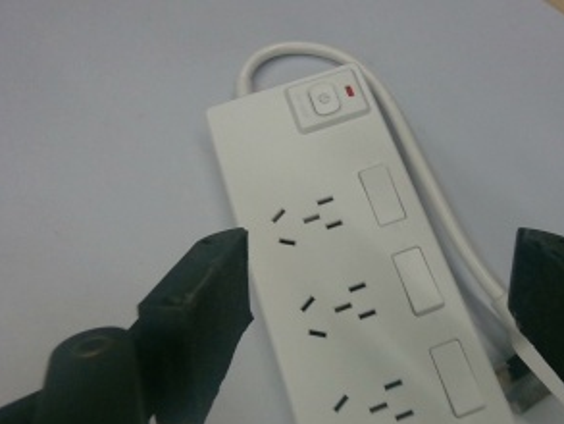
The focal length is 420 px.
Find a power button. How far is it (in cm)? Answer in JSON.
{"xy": [324, 99], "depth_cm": 21.4}
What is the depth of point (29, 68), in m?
0.264
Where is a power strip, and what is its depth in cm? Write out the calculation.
Position in the image: (395, 392)
Edges: (264, 318), (443, 259)
Span in the image = √((443 - 264)² + (318 - 259)²) = 188 px
True span ≈ 8.5 cm
Distance from the camera = focal length × true span / span in the image = 420 × 8.5 / 188 = 19.0 cm
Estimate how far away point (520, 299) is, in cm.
9.9
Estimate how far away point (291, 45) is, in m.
0.253
